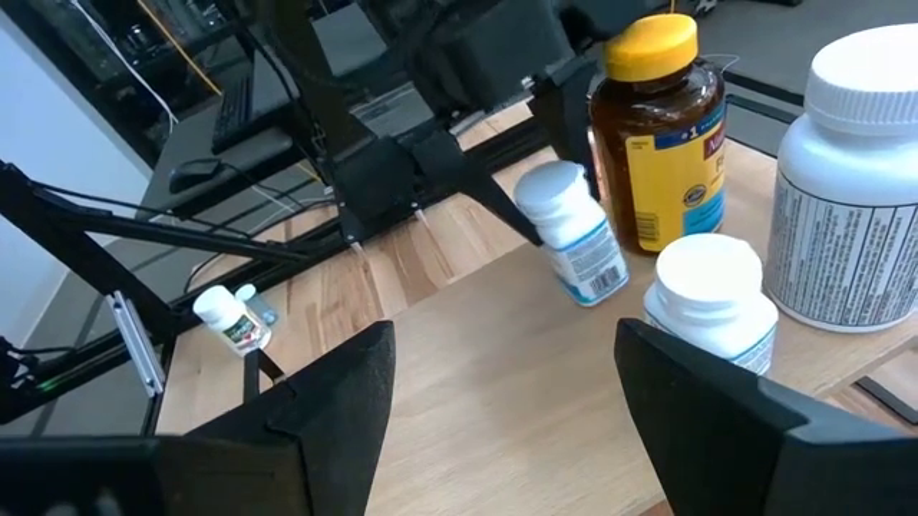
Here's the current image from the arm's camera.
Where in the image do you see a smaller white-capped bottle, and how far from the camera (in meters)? (x=713, y=294), 0.179 metres
